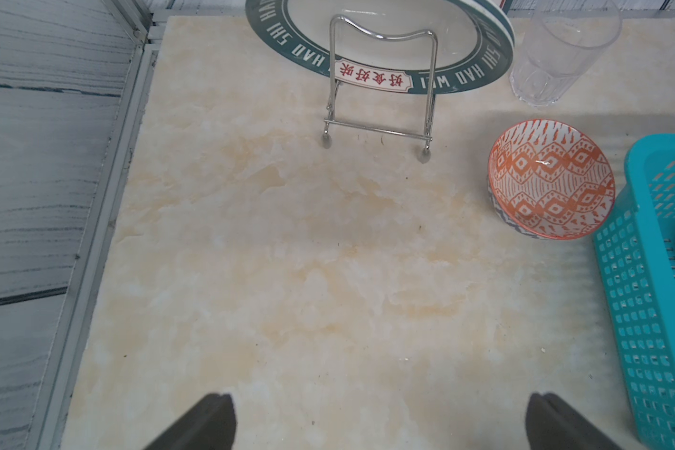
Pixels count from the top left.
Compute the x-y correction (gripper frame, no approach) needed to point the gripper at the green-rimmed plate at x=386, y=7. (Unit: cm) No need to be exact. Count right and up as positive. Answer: (+1, +11)
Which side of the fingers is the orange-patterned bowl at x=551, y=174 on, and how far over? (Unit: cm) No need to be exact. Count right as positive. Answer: +19
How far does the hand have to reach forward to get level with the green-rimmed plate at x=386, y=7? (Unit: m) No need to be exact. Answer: 0.20
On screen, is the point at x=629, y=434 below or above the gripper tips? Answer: below
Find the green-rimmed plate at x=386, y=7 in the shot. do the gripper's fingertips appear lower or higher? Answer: lower
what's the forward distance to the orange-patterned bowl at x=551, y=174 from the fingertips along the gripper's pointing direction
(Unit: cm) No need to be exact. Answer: 26
